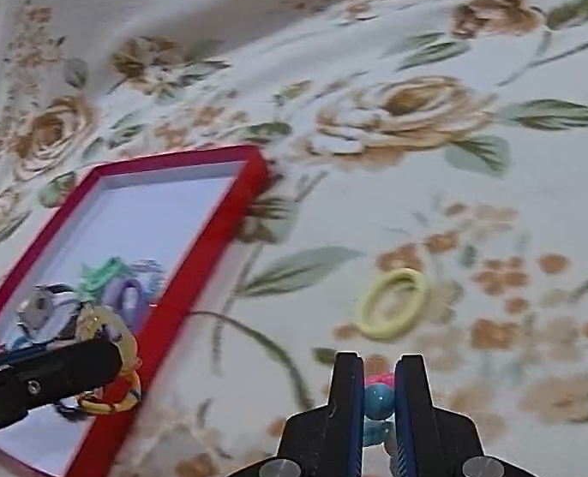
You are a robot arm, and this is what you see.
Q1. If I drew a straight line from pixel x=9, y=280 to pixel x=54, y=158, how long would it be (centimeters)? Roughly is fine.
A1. ~31 centimeters

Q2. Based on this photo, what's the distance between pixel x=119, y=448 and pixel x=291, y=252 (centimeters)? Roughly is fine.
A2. ~16 centimeters

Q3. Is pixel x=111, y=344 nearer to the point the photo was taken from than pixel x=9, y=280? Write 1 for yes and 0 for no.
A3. 1

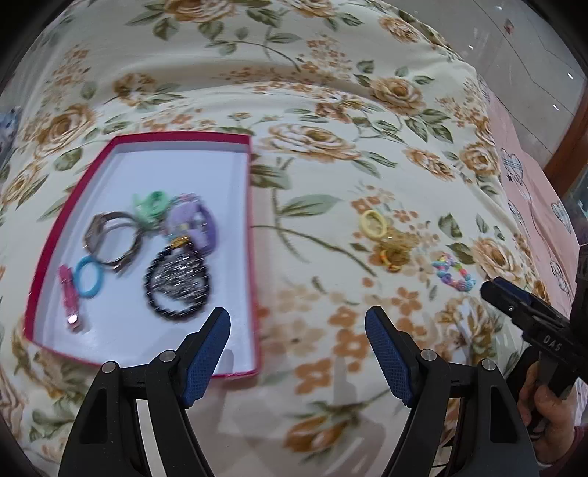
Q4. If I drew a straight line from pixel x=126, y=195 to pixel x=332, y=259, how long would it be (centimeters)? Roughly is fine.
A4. ~24 centimeters

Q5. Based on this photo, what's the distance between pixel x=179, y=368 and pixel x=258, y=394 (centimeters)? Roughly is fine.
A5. ~9 centimeters

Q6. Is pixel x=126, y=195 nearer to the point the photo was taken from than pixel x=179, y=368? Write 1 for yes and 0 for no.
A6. 0

